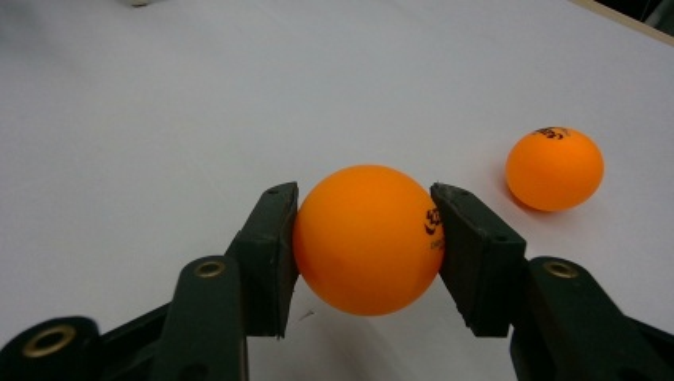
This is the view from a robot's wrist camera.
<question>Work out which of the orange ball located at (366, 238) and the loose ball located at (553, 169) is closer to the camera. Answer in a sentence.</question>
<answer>For the orange ball located at (366, 238) versus the loose ball located at (553, 169), closer to the camera is the orange ball.</answer>
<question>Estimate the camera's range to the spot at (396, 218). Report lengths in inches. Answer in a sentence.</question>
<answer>The camera sees the spot at (396, 218) at a depth of 2.7in.</answer>
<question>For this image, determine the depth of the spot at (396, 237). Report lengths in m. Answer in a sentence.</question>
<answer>The z-distance from the camera to the spot at (396, 237) is 0.068m.</answer>
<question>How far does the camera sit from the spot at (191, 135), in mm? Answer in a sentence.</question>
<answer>In this image, the depth of the spot at (191, 135) is roughly 181mm.</answer>
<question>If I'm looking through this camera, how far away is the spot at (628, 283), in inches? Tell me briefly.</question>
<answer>The spot at (628, 283) lies at roughly 6.1in from the camera.</answer>
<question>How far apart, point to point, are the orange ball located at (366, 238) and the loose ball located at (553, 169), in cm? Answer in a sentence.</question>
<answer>Between the orange ball located at (366, 238) and the loose ball located at (553, 169), the distance is 12.2cm.</answer>
